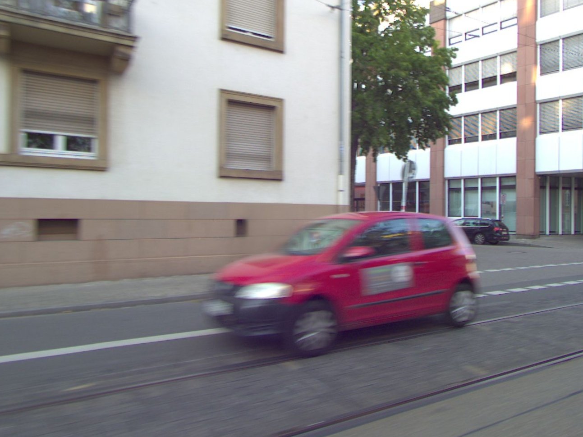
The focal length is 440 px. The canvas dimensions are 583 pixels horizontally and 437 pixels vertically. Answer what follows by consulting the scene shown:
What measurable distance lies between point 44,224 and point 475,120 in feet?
88.8

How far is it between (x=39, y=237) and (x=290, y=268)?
6.23 m

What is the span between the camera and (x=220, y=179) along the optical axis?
10.7 meters

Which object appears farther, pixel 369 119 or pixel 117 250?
pixel 369 119

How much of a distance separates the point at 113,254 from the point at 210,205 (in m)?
2.38

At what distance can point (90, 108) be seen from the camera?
30.8ft

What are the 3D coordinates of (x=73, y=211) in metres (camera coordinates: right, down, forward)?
(-4.45, -0.14, 9.10)

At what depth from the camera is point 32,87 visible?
29.0 feet

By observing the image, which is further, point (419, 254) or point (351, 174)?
point (351, 174)

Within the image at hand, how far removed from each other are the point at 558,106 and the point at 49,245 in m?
26.9

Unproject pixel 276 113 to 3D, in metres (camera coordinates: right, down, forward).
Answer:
(-0.40, -2.62, 11.45)

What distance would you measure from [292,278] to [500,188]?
2682 centimetres

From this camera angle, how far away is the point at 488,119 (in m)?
28.5

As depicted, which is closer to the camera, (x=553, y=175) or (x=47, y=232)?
(x=47, y=232)

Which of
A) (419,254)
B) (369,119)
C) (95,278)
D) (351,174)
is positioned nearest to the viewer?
(419,254)

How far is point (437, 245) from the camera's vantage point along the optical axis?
5.91 m

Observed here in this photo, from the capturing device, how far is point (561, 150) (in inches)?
984

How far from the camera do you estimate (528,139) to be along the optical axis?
2620cm

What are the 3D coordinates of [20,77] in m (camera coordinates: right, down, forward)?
(-5.34, -2.68, 8.75)

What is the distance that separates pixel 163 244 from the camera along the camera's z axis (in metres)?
10.1

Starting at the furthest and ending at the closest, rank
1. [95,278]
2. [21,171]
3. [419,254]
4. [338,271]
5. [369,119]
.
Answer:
1. [369,119]
2. [95,278]
3. [21,171]
4. [419,254]
5. [338,271]

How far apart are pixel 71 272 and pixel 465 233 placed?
7571 mm

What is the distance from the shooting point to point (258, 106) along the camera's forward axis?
37.3 feet
